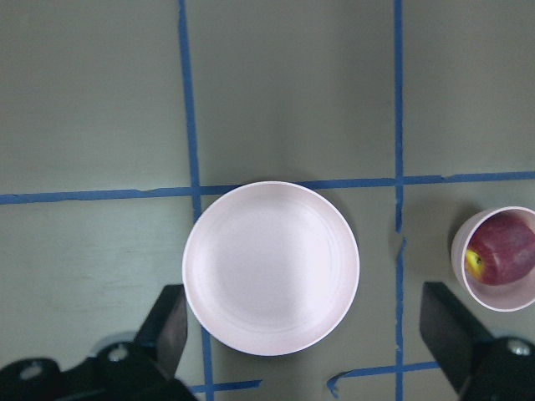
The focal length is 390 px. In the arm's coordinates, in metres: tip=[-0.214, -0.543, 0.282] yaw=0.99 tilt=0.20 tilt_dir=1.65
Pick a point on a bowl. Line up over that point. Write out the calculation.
Bowl: at (515, 296)
Going straight down, the gripper lands at: (250, 213)
Offset right in the image: about 0.312 m
Offset up in the image: about -0.107 m
Image right, in the arm's axes = (cos(yaw), sin(yaw)) = (cos(0.99), sin(0.99)) = (0.549, 0.836)
Image up, in the arm's axes = (-sin(yaw), cos(yaw)) = (-0.836, 0.549)
Move = offset right * image right + offset up * image up = 0.312 * (0.549, 0.836) + (-0.107) * (-0.836, 0.549) = (0.261, 0.202) m
Target = tip + move = (-0.214, -0.543) + (0.261, 0.202) = (0.047, -0.341) m
Distance to move = sqrt(0.261^2 + 0.202^2) = 0.330 m
Lined up before the move (within 0.02 m)? 0.330 >= 0.02, so no
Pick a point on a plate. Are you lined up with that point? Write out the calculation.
Plate: at (272, 266)
Going straight down, the gripper lands at: (250, 213)
Offset right in the image: about 0.024 m
Offset up in the image: about -0.064 m
Image right, in the arm's axes = (cos(yaw), sin(yaw)) = (cos(0.99), sin(0.99)) = (0.549, 0.836)
Image up, in the arm's axes = (-sin(yaw), cos(yaw)) = (-0.836, 0.549)
Move = offset right * image right + offset up * image up = 0.024 * (0.549, 0.836) + (-0.064) * (-0.836, 0.549) = (0.067, -0.015) m
Target = tip + move = (-0.214, -0.543) + (0.067, -0.015) = (-0.147, -0.558) m
Distance to move = sqrt(0.067^2 + (-0.015)^2) = 0.069 m
Lined up (within 0.02 m)? 0.069 >= 0.02, so no
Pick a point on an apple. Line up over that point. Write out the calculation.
Apple: at (500, 251)
Going straight down, the gripper lands at: (250, 213)
Offset right in the image: about 0.276 m
Offset up in the image: about -0.047 m
Image right, in the arm's axes = (cos(yaw), sin(yaw)) = (cos(0.99), sin(0.99)) = (0.549, 0.836)
Image up, in the arm's axes = (-sin(yaw), cos(yaw)) = (-0.836, 0.549)
Move = offset right * image right + offset up * image up = 0.276 * (0.549, 0.836) + (-0.047) * (-0.836, 0.549) = (0.191, 0.205) m
Target = tip + move = (-0.214, -0.543) + (0.191, 0.205) = (-0.023, -0.338) m
Distance to move = sqrt(0.191^2 + 0.205^2) = 0.280 m
Lined up before the move (within 0.02 m)? 0.280 >= 0.02, so no
